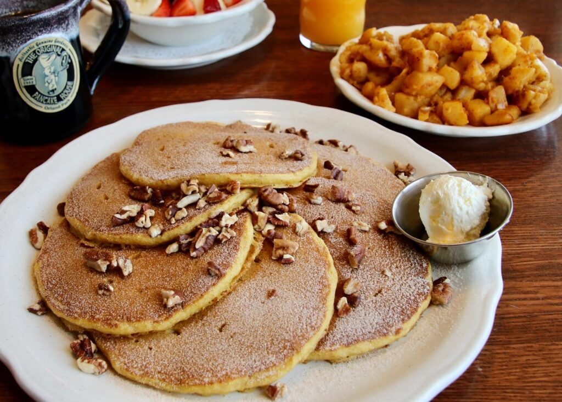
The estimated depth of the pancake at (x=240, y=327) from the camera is 415 mm.
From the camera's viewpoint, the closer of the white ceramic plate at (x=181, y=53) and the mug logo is the mug logo.
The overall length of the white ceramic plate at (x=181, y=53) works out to 163 mm.
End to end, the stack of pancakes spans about 218 mm.
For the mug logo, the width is 51 mm.
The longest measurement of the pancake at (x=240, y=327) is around 120 mm.
